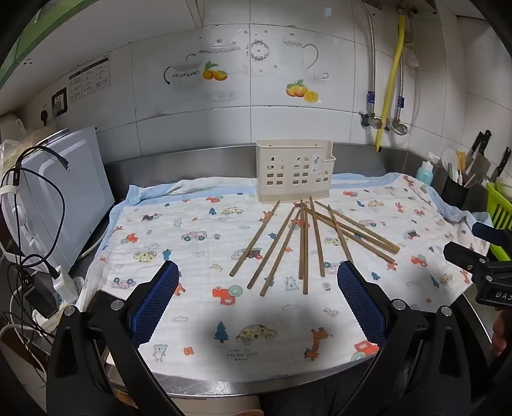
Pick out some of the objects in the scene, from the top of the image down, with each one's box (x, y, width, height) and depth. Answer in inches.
- beige plastic basket: [256, 139, 79, 64], 17.4 in
- white patterned cloth: [81, 174, 407, 207], 8.7 in

